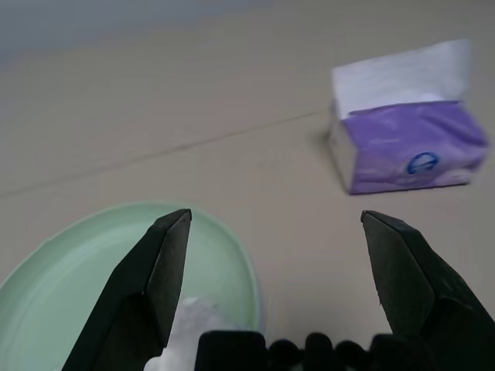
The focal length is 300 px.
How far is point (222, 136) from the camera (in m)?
0.406
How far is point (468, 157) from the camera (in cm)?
26.7
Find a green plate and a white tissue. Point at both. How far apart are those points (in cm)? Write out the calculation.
Green plate: at (49, 297), depth: about 23.3 cm
White tissue: at (431, 73), depth: about 27.1 cm
Difference in the image plane: about 37.2 cm
Depth difference = 27.1 - 23.3 = 3.8 cm
Straight-line distance = sqrt(difference in the image plane^2 + depth difference^2) = sqrt(37.2^2 + 3.8^2) = 37.4 cm
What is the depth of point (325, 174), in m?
0.329
